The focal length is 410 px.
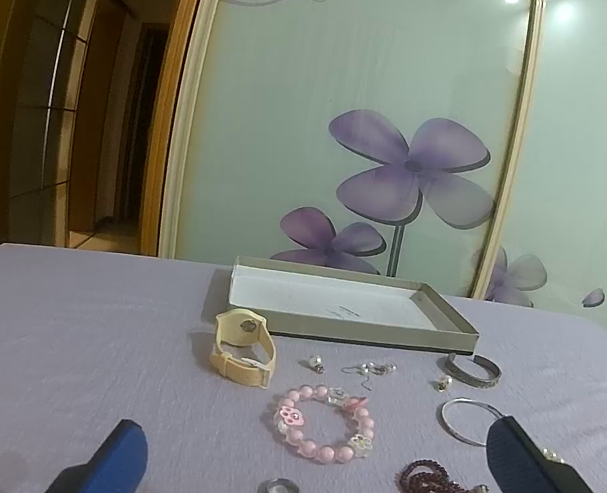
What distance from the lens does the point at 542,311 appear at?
70.1 cm

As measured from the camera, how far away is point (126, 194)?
3579mm

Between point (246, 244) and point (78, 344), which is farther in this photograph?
point (246, 244)

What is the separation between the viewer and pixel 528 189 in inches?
40.97

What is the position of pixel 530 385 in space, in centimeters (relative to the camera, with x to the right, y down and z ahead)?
(26.2, 15.2, 39.9)

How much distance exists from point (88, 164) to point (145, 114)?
751mm

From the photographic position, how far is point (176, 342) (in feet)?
1.205

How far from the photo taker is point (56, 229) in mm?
2476

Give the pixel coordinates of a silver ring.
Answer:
(279, 492)

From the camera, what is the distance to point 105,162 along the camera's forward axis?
3.348 meters

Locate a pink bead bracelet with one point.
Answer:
[324, 426]

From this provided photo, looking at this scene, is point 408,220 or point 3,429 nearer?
point 3,429

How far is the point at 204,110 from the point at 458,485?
33.55 inches

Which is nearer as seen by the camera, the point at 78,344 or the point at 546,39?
the point at 78,344

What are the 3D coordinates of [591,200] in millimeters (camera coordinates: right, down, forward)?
(924, -187, 1089)

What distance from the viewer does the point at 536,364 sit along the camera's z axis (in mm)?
456

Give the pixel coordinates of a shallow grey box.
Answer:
[444, 324]

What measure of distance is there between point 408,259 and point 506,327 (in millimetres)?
460

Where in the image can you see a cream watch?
(244,349)

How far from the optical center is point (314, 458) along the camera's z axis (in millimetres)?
247

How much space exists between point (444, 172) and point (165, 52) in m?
0.715
